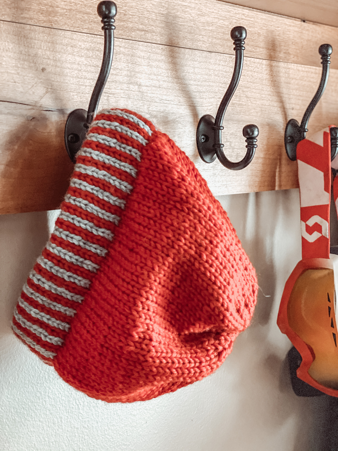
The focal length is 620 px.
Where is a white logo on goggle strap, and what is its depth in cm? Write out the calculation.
Position in the image: (316, 233)
Endpoints: (301, 234), (328, 223)
Apparent size = sqrt((328 - 301)**2 + (234 - 223)**2) = 29 px
Actual size ~ 3.2 cm
Distance from the camera = focal length * actual size / apparent size = 620 * 3.2 / 29 = 68.4 cm
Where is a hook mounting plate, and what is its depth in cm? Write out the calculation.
Position in the image: (75, 132)
Endpoints: (72, 162), (79, 108)
Apparent size = sqrt((79 - 72)**2 + (162 - 108)**2) = 54 px
Actual size ~ 4.6 cm
Distance from the camera = focal length * actual size / apparent size = 620 * 4.6 / 54 = 52.8 cm
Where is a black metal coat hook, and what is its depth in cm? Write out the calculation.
Position in the image: (215, 125)
Endpoints: (220, 162), (240, 26)
Apparent size = sqrt((240 - 220)**2 + (162 - 26)**2) = 137 px
Actual size ~ 13.4 cm
Distance from the camera = focal length * actual size / apparent size = 620 * 13.4 / 137 = 60.6 cm
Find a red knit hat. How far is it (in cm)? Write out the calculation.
Position in the image: (136, 269)
Endpoints: (130, 400), (143, 118)
Apparent size = sqrt((143 - 130)**2 + (400 - 118)**2) = 282 px
Actual size ~ 22.0 cm
Distance from the camera = focal length * actual size / apparent size = 620 * 22.0 / 282 = 48.4 cm
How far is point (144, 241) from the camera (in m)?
0.48
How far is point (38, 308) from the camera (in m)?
0.49
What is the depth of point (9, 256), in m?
0.55
